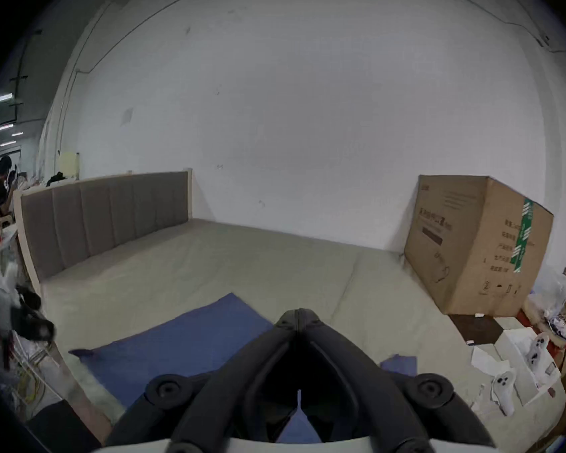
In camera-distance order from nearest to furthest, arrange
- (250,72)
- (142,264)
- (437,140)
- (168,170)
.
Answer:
(142,264) < (437,140) < (250,72) < (168,170)

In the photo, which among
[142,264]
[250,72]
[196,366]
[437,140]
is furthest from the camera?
[250,72]

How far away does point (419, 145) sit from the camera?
0.849 metres

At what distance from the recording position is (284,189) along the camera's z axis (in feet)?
3.734

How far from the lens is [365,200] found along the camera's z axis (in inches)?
40.30

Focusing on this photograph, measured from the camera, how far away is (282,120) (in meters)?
1.037

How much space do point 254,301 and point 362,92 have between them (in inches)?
46.97

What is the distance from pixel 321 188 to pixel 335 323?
79.6 centimetres

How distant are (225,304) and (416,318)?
59.0cm

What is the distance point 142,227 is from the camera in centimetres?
91.8

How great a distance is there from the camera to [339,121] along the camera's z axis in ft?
3.124

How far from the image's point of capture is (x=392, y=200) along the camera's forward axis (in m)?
0.977

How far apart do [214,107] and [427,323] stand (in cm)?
164.0

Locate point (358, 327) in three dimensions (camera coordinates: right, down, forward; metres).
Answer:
(0.199, 0.271, 0.436)

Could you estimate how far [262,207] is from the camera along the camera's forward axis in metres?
1.203

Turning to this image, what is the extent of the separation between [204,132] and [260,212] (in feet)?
2.366

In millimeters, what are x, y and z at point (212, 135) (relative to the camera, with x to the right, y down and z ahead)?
(-501, -635, 1180)

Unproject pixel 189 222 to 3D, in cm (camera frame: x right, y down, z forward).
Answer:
(-66.1, -3.1, 123.8)

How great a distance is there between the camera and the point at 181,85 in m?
1.145

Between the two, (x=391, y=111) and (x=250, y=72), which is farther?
(x=250, y=72)

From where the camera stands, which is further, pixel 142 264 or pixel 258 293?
pixel 142 264

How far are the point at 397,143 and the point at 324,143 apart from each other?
432 mm

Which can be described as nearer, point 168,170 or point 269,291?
point 269,291
